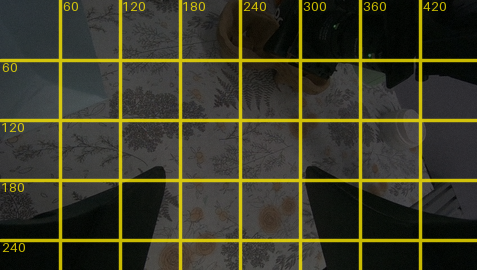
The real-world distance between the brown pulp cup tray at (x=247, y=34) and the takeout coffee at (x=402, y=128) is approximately 15.4 inches.
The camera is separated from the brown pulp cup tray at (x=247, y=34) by 16.3 inches.
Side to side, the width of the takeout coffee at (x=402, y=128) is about 3.9 inches.
